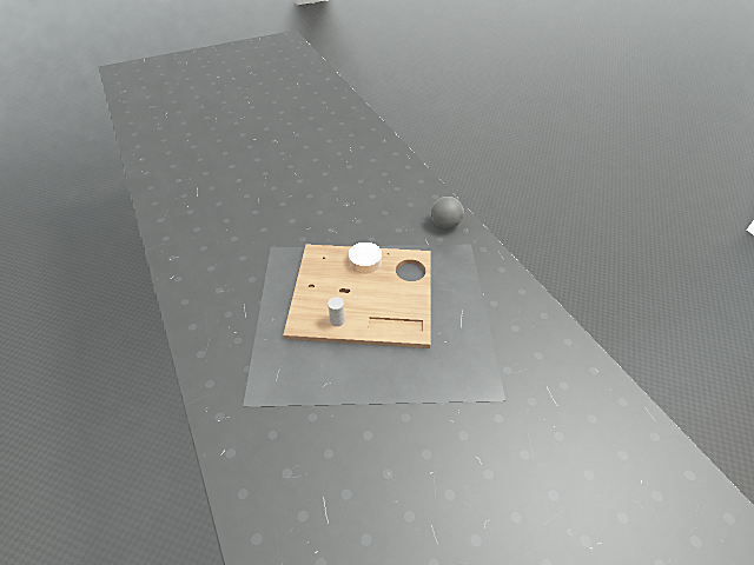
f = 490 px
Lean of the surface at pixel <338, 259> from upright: 90°
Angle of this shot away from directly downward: 42°
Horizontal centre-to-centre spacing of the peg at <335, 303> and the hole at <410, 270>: 15.2 cm
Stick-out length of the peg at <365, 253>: 1.8 cm
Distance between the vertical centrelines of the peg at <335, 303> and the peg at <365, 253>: 12.8 cm
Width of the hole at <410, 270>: 4.9 cm
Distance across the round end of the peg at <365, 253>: 5.3 cm
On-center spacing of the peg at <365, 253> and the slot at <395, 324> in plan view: 13.5 cm
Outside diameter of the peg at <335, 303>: 2.2 cm
